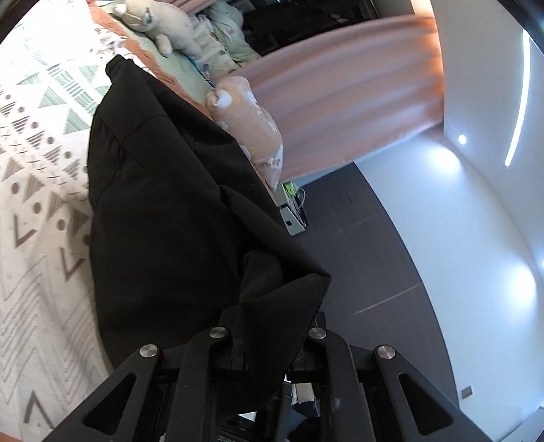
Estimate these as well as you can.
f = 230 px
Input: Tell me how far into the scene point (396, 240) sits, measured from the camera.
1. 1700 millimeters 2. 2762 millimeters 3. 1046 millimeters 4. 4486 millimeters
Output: 1. 1700 millimeters
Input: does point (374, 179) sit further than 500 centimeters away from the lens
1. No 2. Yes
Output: 1. No
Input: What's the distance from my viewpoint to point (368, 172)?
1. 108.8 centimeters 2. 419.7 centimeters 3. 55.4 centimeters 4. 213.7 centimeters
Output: 4. 213.7 centimeters
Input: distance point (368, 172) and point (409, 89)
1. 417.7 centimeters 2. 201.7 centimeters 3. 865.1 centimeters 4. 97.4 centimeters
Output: 4. 97.4 centimeters
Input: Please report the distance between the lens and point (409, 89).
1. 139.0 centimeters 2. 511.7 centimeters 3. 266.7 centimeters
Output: 1. 139.0 centimeters
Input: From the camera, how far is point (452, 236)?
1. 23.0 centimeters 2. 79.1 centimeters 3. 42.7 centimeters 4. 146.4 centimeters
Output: 4. 146.4 centimeters
